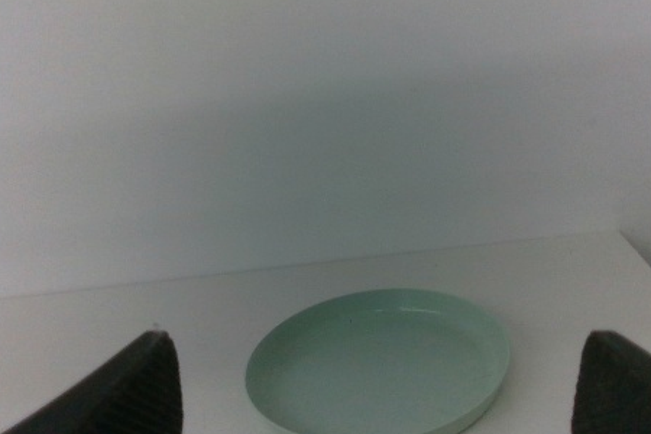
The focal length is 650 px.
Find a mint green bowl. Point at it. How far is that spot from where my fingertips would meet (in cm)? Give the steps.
Where the fingertips would meet: at (373, 386), depth: about 11.9 cm
Mint green bowl: at (378, 371), depth: about 47.2 cm
Forward = object depth - fingertip depth = 47.2 - 11.9 = 35.3 cm
Right of the fingertips: about 2.5 cm
Down from the fingertips: about 8.4 cm
Total distance = sqrt(forward^2 + right^2 + down^2) = sqrt(35.3^2 + 2.5^2 + 8.4^2) = 36.4 cm
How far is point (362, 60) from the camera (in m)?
0.60
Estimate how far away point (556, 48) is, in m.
0.58
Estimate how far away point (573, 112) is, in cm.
60.4
